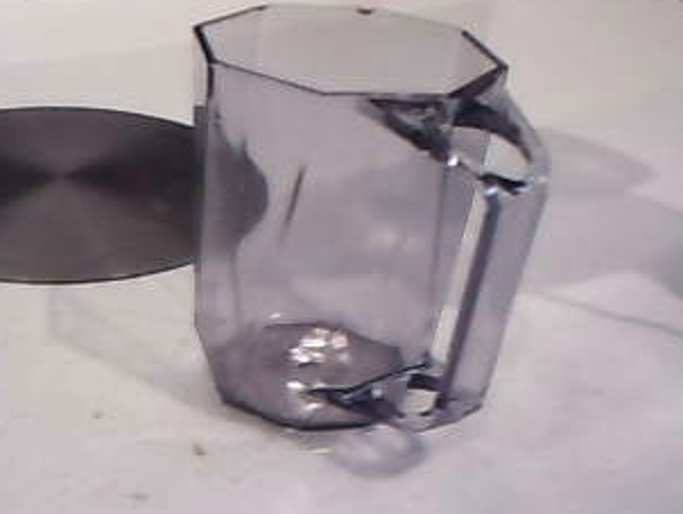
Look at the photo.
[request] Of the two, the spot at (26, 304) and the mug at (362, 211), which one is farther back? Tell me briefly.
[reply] The more distant is the spot at (26, 304).
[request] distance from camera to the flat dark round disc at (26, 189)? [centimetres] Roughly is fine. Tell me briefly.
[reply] It's about 40 cm away.
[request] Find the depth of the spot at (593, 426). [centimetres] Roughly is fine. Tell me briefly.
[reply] Approximately 31 cm.
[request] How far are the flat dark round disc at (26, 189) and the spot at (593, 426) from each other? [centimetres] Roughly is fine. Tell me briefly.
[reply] They're about 24 cm apart.
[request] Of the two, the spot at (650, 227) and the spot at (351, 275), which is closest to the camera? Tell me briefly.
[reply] The spot at (351, 275) is in front.
